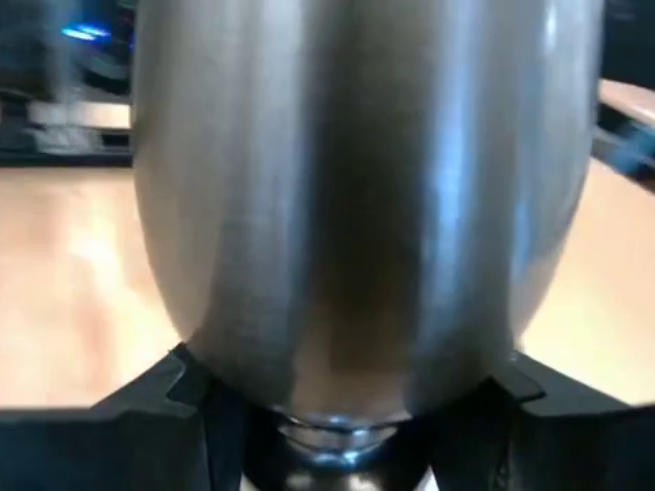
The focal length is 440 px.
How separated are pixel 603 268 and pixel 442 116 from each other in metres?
0.654

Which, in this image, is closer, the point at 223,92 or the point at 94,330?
the point at 223,92

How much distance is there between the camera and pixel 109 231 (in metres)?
0.464

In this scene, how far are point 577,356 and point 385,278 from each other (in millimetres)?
459

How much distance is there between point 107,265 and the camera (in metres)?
0.428

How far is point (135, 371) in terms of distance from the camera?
353mm

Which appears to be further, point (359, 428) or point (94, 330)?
point (94, 330)

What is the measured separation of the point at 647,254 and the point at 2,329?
803mm

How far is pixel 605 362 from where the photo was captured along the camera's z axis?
445 mm

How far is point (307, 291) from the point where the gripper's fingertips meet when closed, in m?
0.056

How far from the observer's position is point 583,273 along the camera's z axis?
0.575 meters

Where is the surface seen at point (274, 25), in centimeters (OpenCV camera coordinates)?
(-0.6, -2.3, 4.6)

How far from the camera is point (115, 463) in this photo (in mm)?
34

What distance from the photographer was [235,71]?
4.9 cm

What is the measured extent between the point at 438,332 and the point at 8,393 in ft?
1.189

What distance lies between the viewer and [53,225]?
443 millimetres

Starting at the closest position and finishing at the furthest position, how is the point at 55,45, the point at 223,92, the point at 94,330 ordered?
the point at 223,92 → the point at 94,330 → the point at 55,45

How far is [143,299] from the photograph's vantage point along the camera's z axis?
1.350 ft

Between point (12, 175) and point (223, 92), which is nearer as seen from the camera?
point (223, 92)

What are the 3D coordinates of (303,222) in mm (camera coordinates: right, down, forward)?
(-3, -3, 53)

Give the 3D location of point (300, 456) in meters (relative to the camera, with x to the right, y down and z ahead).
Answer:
(-0.005, 0.037, 0.078)

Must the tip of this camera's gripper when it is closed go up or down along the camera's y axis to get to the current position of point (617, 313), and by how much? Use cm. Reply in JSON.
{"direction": "down", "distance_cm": 5.7}

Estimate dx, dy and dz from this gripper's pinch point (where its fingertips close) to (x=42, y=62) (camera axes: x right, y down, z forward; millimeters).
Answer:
(-289, -206, 314)

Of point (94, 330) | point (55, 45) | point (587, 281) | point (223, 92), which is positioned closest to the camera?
point (223, 92)

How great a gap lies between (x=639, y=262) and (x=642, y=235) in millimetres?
113

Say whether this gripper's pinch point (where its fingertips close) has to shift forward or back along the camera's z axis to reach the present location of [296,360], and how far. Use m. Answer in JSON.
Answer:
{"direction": "back", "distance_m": 0.049}

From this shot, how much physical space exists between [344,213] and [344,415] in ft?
0.102
